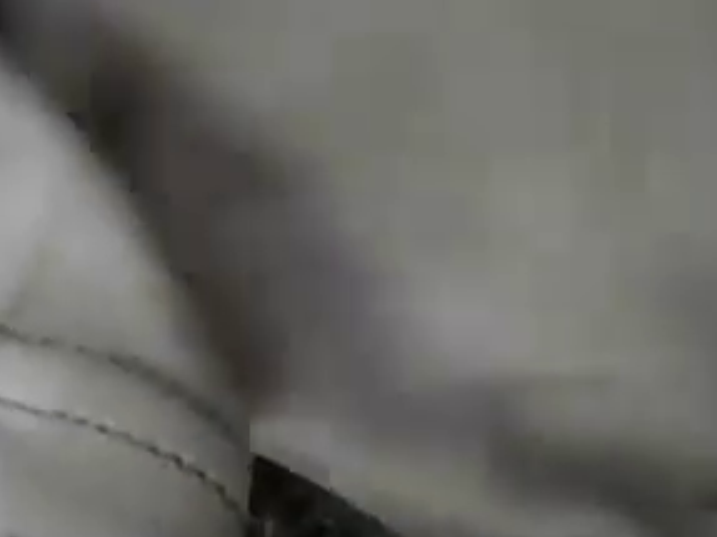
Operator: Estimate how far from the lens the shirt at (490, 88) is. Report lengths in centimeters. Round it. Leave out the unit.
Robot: 16
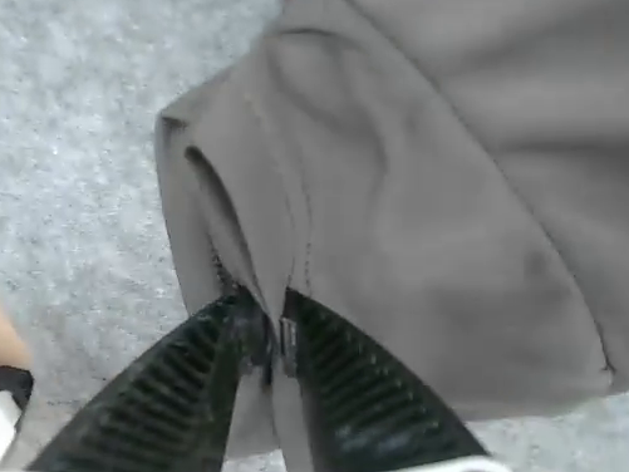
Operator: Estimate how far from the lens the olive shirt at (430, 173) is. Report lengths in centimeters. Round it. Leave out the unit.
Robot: 14
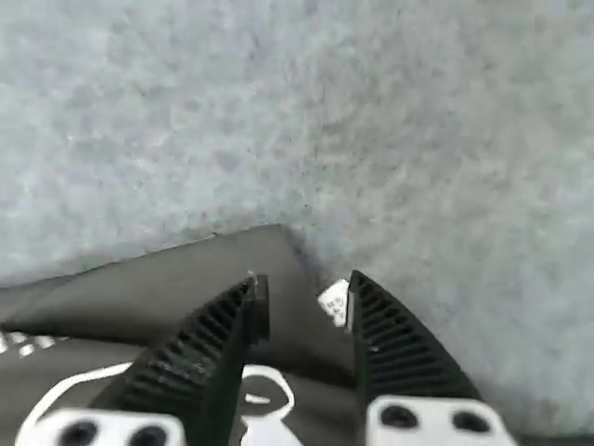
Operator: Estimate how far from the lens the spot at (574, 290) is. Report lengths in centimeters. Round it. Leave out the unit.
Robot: 18
